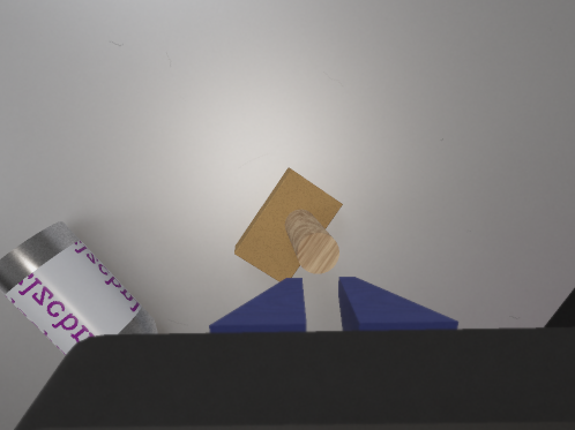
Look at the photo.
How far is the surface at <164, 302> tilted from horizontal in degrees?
0 degrees
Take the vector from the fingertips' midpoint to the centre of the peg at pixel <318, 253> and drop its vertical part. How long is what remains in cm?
0.6 cm
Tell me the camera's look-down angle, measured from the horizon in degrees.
78 degrees
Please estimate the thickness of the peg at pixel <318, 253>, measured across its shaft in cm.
1.9 cm
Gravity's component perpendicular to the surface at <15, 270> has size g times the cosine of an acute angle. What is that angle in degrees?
4 degrees
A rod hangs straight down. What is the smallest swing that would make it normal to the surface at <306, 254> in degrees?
0 degrees
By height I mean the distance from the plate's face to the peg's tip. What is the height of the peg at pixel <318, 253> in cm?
6.3 cm
